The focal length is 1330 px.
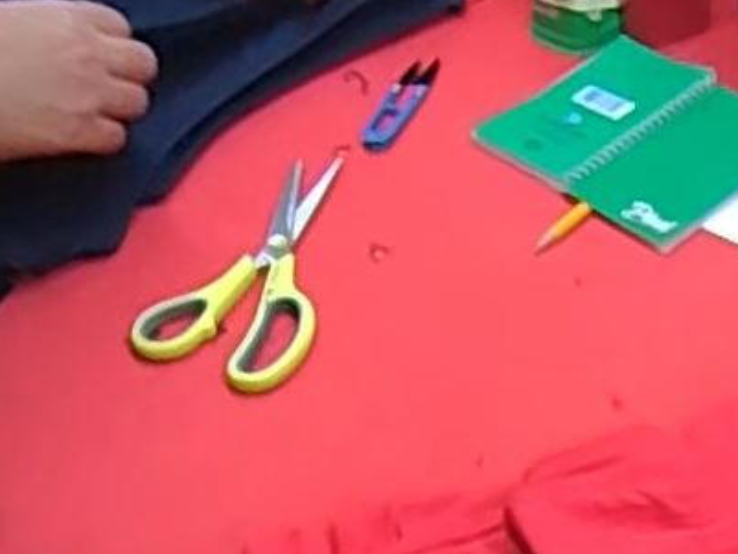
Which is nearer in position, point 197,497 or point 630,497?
point 630,497

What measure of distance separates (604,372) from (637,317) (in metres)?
0.042

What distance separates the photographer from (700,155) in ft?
2.432

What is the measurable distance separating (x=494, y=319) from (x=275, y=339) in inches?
4.39

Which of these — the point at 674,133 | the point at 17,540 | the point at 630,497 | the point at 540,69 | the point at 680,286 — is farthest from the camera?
the point at 540,69

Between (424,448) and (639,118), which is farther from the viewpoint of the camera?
(639,118)

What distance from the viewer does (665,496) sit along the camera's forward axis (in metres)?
0.521

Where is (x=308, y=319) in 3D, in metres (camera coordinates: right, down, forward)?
(-0.031, 0.022, 0.690)

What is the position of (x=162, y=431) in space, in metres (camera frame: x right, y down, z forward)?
(-0.099, 0.075, 0.654)

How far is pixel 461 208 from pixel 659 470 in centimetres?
24.5

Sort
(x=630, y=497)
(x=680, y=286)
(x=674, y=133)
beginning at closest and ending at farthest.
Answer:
(x=630, y=497) → (x=680, y=286) → (x=674, y=133)

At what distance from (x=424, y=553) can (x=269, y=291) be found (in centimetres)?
20.5

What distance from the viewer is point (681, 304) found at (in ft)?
2.183

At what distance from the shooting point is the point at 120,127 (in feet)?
2.431

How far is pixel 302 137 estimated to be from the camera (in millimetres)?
829

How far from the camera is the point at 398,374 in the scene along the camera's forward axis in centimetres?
65.6

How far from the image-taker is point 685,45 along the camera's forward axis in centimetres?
83.9

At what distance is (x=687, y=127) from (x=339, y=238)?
21.2 centimetres

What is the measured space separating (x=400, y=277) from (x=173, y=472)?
160mm

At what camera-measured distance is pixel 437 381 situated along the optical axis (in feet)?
2.128

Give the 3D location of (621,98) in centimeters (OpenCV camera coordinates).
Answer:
(15.2, -10.8, 79.7)

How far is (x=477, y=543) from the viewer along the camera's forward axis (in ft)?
1.799
